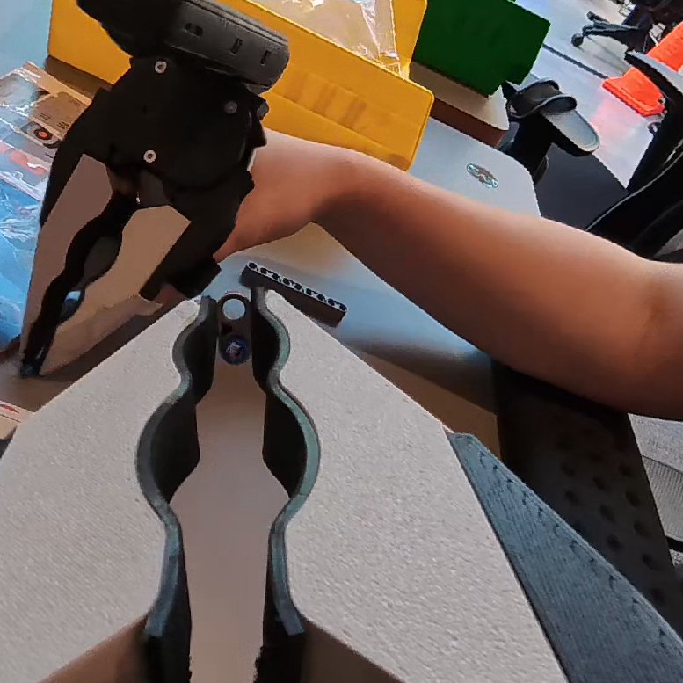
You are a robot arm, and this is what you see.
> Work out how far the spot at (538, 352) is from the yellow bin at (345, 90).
22.7 cm
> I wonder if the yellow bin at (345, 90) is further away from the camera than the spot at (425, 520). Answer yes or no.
yes
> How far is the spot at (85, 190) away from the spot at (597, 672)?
30.4 cm
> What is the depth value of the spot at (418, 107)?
52.1 cm
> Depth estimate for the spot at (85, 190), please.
31.7 cm
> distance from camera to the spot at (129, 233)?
31.5 cm
